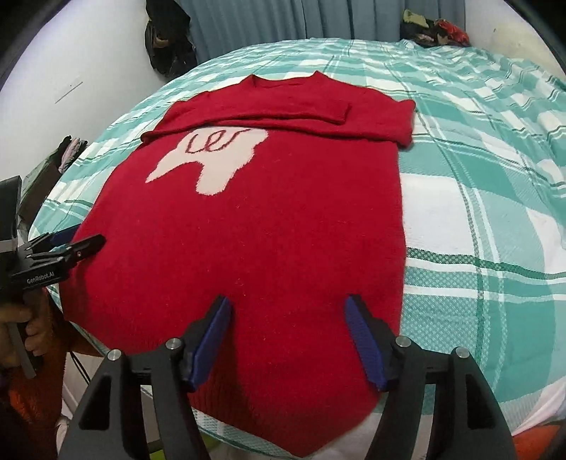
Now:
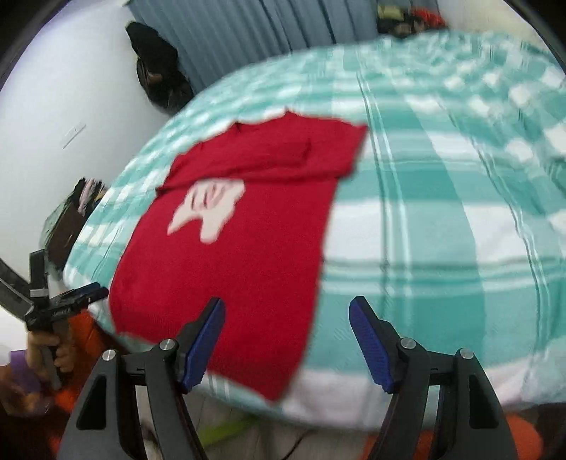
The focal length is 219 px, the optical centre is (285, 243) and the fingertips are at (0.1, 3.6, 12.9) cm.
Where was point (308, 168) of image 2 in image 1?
[354, 126]
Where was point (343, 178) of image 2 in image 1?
[400, 145]
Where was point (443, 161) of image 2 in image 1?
[495, 156]
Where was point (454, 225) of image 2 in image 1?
[523, 226]
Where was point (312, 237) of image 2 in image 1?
[384, 202]
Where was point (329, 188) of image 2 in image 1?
[389, 150]
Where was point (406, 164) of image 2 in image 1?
[462, 147]
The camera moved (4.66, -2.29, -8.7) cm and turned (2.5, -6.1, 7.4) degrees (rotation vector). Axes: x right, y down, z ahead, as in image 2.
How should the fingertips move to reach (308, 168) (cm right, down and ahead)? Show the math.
Same point in image 1: (354, 126)
Lens distortion: too large to triangulate
Depth ≈ 28.1 cm
Right of the camera ≈ 3.0 cm
Down from the camera ≈ -10.1 cm
From the fingertips = (right, down, depth) - fingertips = (3.0, -10.1, 28.1) - (0.1, 3.6, 12.9) = (2.9, -13.7, 15.2) cm
Between the fingers? no
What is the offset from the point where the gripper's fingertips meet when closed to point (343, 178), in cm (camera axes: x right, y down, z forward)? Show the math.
Same point in image 1: (400, 145)
Lens distortion: too large to triangulate
Depth ≈ 25.3 cm
Right of the camera ≈ 7.1 cm
Down from the camera ≈ -8.0 cm
From the fingertips = (right, down, depth) - fingertips = (7.1, -8.0, 25.3) - (0.1, 3.6, 12.9) = (7.0, -11.6, 12.4) cm
Between the fingers? no
